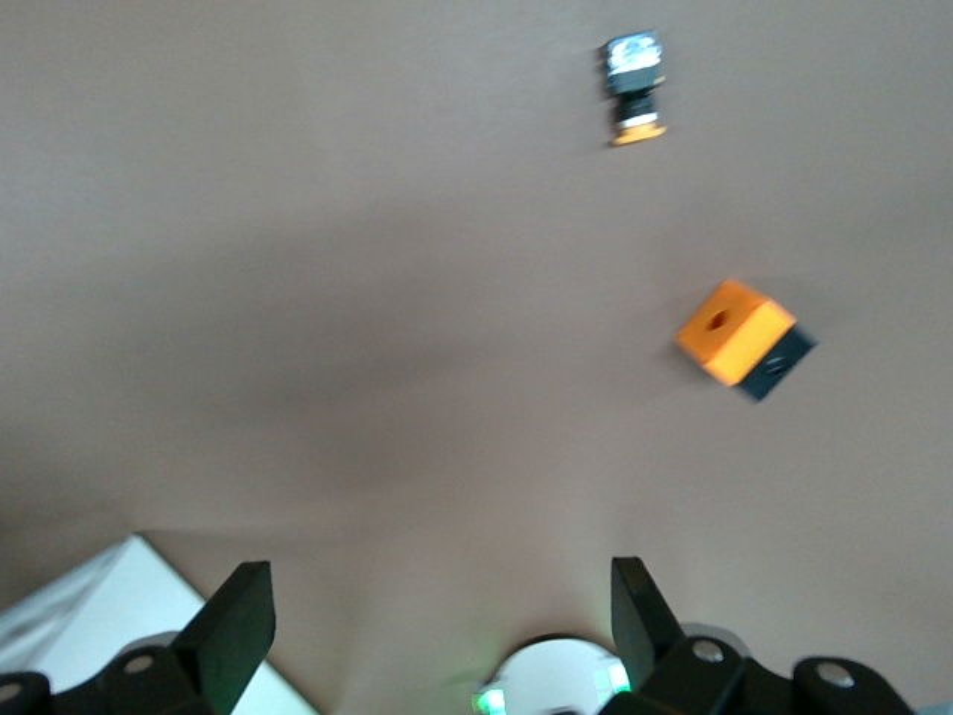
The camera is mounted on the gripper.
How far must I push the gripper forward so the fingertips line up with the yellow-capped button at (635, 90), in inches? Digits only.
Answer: 12.1
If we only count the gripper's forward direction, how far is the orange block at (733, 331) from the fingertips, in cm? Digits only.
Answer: 32.1
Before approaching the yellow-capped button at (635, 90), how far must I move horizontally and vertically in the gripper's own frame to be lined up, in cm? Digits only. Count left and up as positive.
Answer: [-13.4, 23.5]
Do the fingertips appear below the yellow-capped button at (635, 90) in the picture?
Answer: yes
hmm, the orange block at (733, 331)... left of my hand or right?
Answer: right
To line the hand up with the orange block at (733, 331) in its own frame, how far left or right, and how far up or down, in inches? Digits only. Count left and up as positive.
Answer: [-8.9, 1.8]
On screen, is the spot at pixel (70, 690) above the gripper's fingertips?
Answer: no
